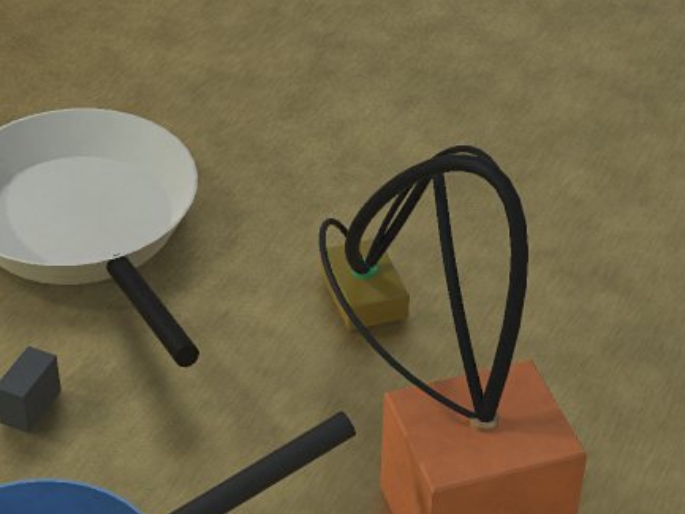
- How far is the pan at (79,203) from where the picture was taken? (Unit: feet) Tell me briefly.
- Estimated at 5.7 ft.
- How far is the block at (27,389) from where the picture was taken? (Unit: feet) Tell me briefly.
- Estimated at 4.8 ft.
- How far is the point at (121,179) from where the picture was taken? (Unit: feet) Tell me briefly.
- Estimated at 5.7 ft.
- How far is the point at (136,204) from where the picture was taken? (Unit: feet) Tell me briefly.
- Estimated at 5.7 ft.
- How far is the point at (388,419) from where the picture was taken? (Unit: feet) Tell me briefly.
- Estimated at 4.6 ft.
- How far is the point at (162,503) from where the picture was taken? (Unit: feet) Tell me briefly.
- Estimated at 4.7 ft.
- What distance is the point at (562,511) from the camera at? (Unit: feet) Tell me briefly.
- Looks like 4.5 ft.
- Work out how far the point at (8,415) is from the camera's viewpoint. (Unit: feet) Tell me briefly.
- Roughly 4.9 ft from the viewpoint.
